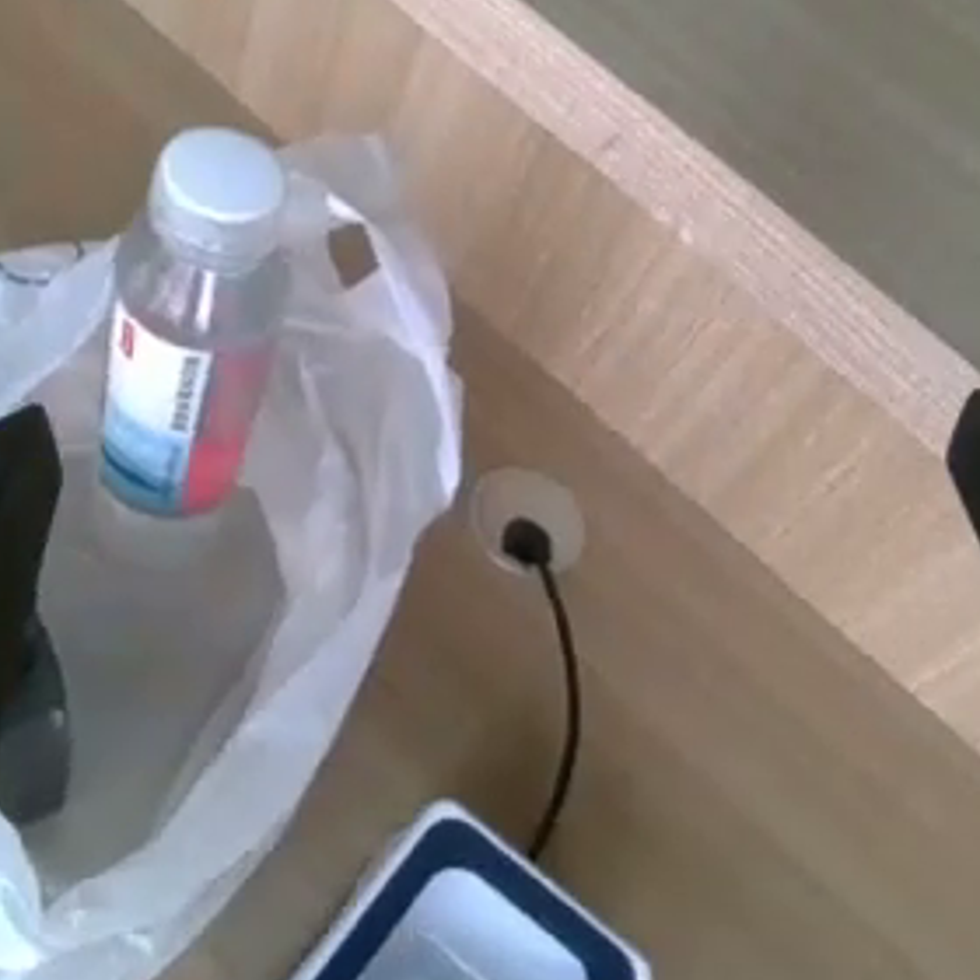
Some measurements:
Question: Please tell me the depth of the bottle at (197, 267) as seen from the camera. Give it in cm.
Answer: 34.7

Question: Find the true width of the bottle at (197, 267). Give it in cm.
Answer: 5.2

